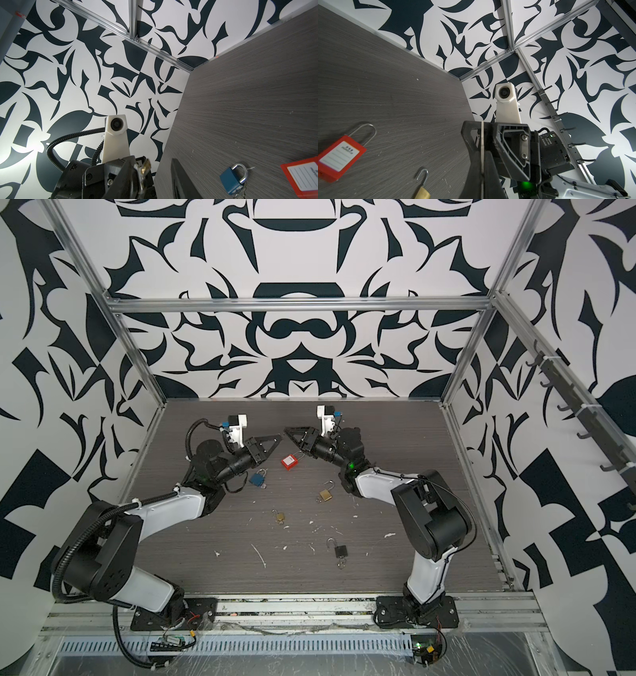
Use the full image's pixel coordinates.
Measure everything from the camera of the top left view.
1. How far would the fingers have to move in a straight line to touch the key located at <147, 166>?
Something like 0.7 cm.
